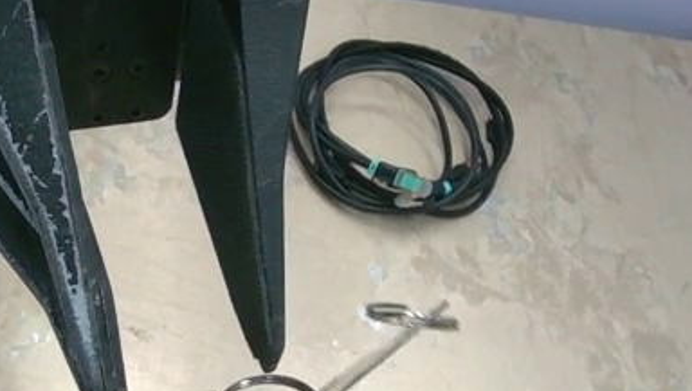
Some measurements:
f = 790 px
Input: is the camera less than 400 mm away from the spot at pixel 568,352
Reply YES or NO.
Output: NO
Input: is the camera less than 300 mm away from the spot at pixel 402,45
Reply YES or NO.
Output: NO
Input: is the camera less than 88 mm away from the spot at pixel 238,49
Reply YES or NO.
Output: NO
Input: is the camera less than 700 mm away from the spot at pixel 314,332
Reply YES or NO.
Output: YES
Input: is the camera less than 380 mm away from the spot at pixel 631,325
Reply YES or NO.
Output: NO
